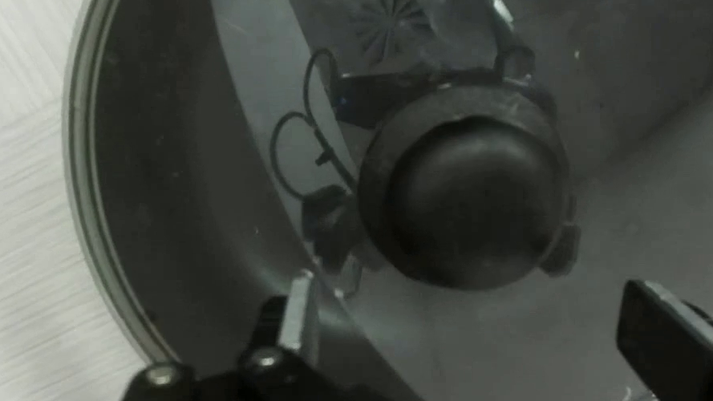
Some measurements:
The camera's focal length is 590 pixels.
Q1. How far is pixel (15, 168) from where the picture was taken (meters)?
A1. 0.306

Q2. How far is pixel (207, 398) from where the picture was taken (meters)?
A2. 0.110

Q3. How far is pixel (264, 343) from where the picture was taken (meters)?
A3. 0.125

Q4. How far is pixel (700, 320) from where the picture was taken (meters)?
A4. 0.135

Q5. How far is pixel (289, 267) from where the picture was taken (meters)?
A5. 0.280

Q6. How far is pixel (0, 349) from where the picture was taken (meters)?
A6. 0.331

